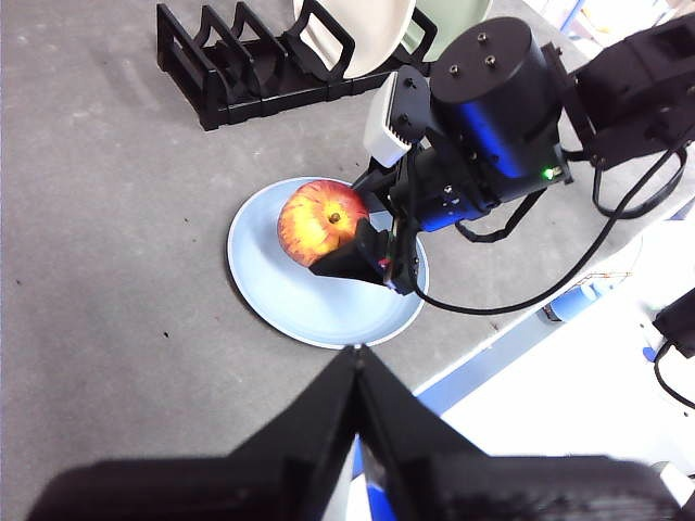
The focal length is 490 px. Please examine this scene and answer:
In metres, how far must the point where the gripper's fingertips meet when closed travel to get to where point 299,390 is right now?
0.308

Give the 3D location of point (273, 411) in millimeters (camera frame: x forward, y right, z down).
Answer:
(401, -67, 123)

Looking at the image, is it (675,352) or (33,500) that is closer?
(33,500)

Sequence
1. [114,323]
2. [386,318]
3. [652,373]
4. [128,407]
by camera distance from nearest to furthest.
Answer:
[128,407] < [114,323] < [386,318] < [652,373]

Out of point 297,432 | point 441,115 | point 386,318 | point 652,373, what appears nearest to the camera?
point 297,432

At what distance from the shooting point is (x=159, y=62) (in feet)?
1.916

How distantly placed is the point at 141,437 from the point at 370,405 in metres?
0.327

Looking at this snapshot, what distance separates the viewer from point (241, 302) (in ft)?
1.461

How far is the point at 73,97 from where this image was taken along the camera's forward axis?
0.521 metres

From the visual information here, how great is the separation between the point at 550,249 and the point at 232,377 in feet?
1.327

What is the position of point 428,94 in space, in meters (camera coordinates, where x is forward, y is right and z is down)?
(0.328, 0.048, -0.111)

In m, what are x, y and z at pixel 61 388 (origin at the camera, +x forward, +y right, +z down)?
(0.365, -0.217, 0.094)

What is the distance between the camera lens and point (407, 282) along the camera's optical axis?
14.81 inches

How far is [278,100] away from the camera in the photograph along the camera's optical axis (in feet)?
1.907

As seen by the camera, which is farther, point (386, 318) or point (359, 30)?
point (359, 30)

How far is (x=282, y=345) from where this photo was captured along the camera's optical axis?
43.4cm

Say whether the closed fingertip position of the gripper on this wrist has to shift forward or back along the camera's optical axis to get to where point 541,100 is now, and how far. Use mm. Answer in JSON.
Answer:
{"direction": "forward", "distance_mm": 174}

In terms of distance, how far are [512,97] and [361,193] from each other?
0.153 metres

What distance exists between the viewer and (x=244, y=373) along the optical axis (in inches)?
16.17

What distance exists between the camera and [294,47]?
63.6 centimetres

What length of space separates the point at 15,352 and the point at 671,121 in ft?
1.535

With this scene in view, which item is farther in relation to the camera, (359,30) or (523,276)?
(359,30)

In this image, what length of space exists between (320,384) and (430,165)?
0.906ft

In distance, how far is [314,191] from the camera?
16.11 inches

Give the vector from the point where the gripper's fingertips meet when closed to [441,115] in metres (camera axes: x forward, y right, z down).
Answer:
(0.200, 0.055, -0.125)

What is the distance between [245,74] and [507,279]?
1.215 feet

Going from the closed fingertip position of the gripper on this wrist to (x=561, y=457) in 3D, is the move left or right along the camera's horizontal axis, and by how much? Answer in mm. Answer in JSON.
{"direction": "right", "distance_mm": 23}
